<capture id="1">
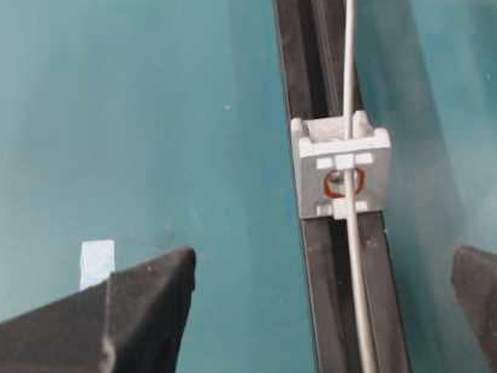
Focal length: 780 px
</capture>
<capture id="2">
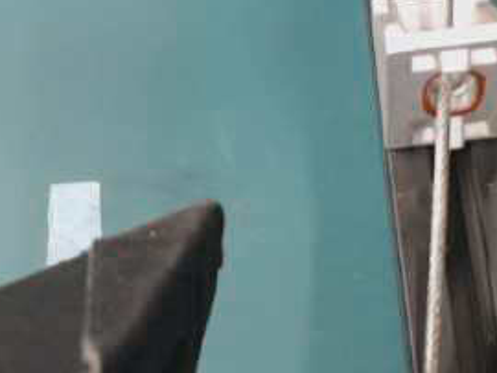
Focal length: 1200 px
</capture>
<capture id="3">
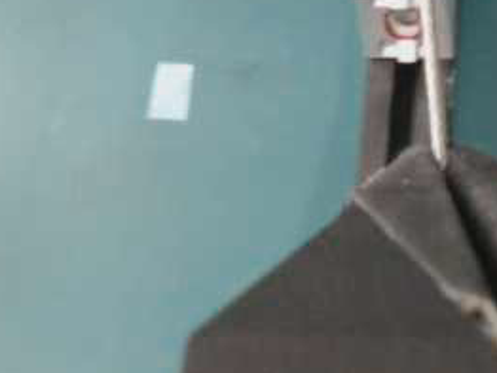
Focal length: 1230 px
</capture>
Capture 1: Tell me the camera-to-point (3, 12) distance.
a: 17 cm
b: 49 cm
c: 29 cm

c

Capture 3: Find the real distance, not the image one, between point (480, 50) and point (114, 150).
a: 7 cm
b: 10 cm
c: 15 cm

b

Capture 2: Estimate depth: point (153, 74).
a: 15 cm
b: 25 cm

b

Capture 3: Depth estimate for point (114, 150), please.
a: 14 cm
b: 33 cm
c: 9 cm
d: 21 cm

b

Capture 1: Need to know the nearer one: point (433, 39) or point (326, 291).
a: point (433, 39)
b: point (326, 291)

b

